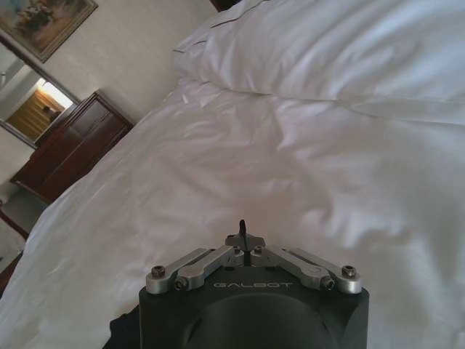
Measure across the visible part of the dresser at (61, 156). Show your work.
True span: about 116.9 cm
Opposite edges: (28, 190), (113, 105)
Span in the image = sqrt((113 - 28)^2 + (190 - 105)^2) = 120 px
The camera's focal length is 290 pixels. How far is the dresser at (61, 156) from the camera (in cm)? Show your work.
Depth = focal length * true span / span in the image = 290 * 116.9 / 120 = 282.5 cm
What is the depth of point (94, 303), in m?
0.491
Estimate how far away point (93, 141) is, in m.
2.784
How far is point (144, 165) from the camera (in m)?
0.757
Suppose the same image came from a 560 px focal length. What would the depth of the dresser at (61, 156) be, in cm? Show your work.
Depth = focal length * true span / span in the image = 560 * 116.9 / 120 = 545.5 cm
